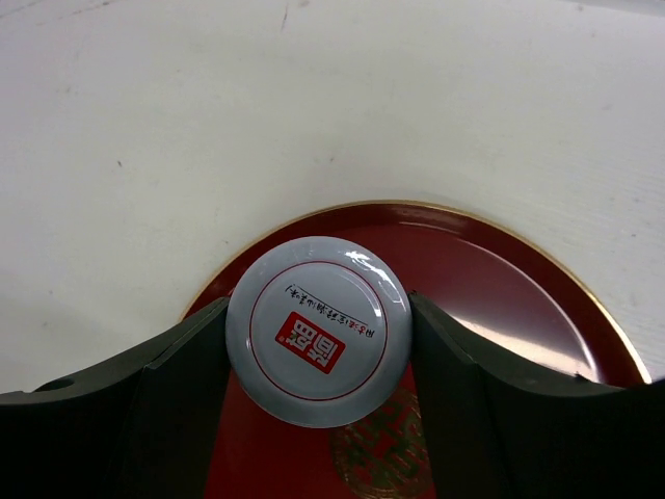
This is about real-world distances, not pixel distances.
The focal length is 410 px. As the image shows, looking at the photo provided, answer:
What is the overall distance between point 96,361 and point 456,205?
280mm

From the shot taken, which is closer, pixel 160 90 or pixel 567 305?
pixel 567 305

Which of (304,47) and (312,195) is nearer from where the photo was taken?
(312,195)

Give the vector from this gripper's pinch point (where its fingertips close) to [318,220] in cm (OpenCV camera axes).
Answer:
(-0.5, -4.0, 11.9)

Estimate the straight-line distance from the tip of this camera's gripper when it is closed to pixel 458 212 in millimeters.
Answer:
141

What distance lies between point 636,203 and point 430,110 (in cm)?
15.0

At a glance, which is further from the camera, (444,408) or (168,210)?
(168,210)

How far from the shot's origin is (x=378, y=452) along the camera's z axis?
0.822 ft

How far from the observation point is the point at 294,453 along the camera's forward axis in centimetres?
25.7

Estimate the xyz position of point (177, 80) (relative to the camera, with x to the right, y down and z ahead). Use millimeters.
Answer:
(-131, -144, 338)

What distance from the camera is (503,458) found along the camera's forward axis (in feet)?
0.213

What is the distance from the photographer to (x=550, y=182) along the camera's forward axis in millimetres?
276

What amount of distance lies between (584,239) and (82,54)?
1.422 ft

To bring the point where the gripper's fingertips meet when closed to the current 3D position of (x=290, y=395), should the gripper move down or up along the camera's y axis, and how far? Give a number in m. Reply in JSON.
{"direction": "down", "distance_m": 0.025}

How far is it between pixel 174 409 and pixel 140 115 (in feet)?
1.020

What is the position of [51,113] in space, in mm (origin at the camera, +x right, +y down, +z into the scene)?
(-245, -121, 350)

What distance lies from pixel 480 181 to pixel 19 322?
0.358 metres

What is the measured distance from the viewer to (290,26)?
1.095 ft

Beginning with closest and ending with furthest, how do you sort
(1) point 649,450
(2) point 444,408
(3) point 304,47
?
(1) point 649,450 → (2) point 444,408 → (3) point 304,47

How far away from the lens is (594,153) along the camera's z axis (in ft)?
0.904

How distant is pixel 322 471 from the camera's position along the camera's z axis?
9.95 inches

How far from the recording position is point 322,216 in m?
0.267

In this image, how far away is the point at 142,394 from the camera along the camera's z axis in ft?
0.254

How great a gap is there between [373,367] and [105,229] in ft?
0.897

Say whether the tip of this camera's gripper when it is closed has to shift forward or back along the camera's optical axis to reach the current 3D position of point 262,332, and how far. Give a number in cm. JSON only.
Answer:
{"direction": "back", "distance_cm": 2.0}

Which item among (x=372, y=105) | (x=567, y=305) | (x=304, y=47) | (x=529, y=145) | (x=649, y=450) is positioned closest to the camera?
(x=649, y=450)

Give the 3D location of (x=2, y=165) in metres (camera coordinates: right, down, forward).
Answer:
(-0.283, -0.075, 0.345)
